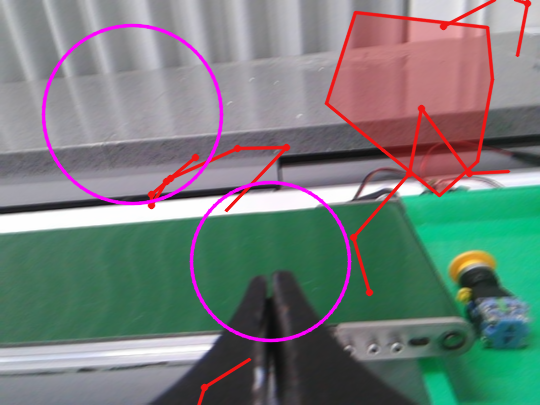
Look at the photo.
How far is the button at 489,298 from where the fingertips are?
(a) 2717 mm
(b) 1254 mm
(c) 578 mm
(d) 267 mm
(d)
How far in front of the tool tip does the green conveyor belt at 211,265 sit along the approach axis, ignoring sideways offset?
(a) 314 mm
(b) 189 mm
(b)
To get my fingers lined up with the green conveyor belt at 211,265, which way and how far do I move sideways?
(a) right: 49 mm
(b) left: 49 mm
(b)
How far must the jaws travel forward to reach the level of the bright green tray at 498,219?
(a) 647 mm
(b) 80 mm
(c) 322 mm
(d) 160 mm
(c)
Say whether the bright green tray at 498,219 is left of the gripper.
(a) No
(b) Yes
(a)
